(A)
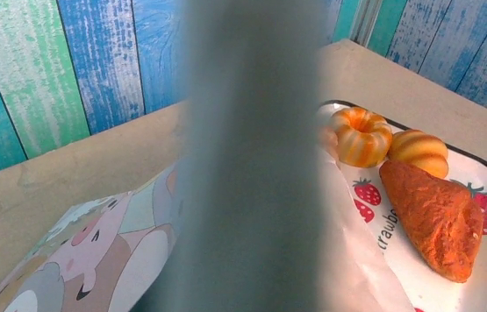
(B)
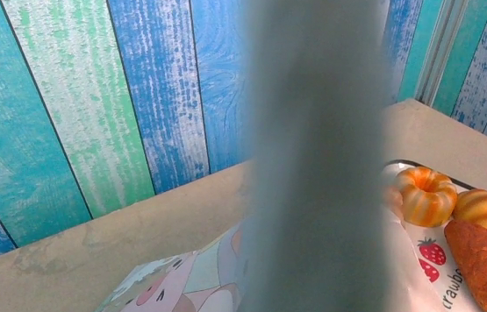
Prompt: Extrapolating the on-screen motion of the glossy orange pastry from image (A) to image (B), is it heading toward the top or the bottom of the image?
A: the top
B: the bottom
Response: B: the bottom

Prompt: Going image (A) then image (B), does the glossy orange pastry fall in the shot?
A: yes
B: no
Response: A: yes

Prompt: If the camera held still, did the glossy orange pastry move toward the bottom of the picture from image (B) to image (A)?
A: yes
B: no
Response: B: no

